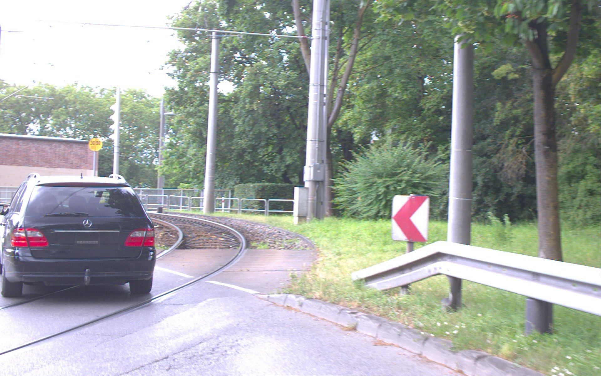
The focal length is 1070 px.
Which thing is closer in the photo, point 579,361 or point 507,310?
point 579,361

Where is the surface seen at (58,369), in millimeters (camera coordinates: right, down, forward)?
(-1832, 1403, 8180)

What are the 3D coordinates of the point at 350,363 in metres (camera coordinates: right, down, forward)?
(0.42, 1.42, 8.57)

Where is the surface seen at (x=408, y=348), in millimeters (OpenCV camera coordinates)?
(929, 1384, 9093)

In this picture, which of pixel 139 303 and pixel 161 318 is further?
pixel 139 303

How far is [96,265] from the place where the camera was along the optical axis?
1162cm

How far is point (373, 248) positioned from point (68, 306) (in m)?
8.88

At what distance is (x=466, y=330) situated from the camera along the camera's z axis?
8717 millimetres

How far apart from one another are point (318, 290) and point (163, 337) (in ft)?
9.89

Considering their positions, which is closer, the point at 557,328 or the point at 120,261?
the point at 557,328

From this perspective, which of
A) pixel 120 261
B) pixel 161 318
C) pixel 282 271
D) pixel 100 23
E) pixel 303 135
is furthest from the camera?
pixel 303 135

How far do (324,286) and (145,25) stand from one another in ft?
78.1

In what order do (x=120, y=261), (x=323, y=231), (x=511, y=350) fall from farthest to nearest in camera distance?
(x=323, y=231), (x=120, y=261), (x=511, y=350)

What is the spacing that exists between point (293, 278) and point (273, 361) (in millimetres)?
6593

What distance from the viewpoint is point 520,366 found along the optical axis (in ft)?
24.9

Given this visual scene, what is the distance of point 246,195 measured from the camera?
51.5 meters

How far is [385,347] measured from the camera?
9267 mm

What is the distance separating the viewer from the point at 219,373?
8190 millimetres

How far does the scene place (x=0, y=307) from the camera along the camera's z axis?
12024 millimetres

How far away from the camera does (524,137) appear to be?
3651 cm

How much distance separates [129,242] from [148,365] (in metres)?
3.62

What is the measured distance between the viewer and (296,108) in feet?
170

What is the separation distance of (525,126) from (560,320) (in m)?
28.7
